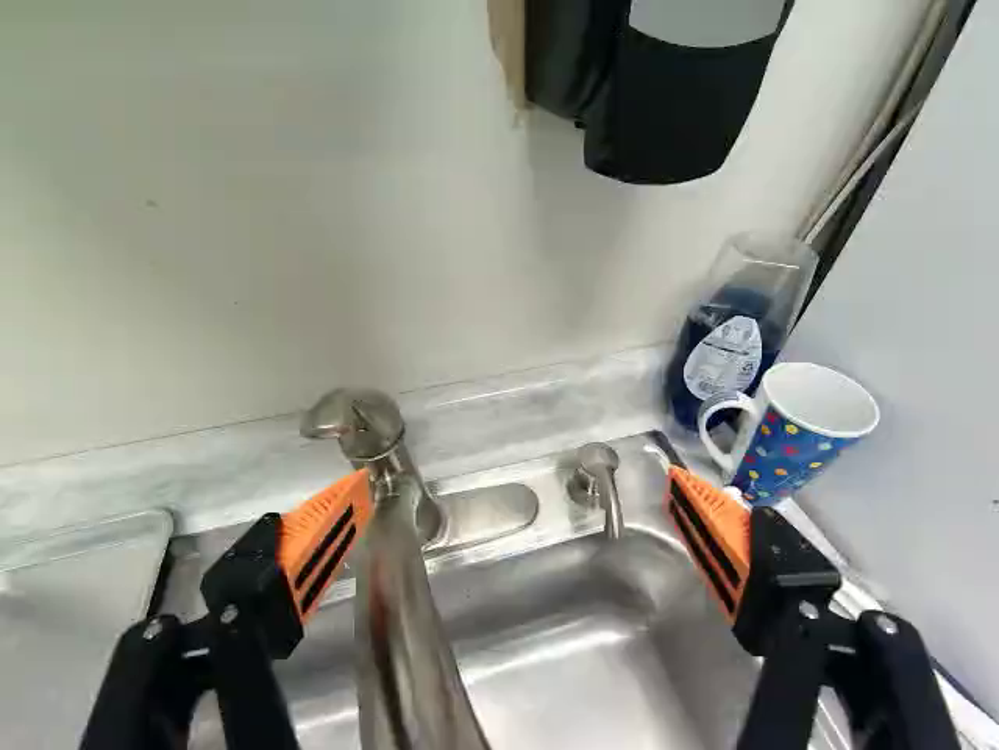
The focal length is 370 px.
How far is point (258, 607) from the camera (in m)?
0.106
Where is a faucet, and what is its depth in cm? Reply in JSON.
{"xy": [414, 703], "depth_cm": 13.7}
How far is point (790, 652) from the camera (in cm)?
9.2
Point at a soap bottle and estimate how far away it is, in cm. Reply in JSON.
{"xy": [743, 313], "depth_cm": 33.1}
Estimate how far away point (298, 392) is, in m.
0.364
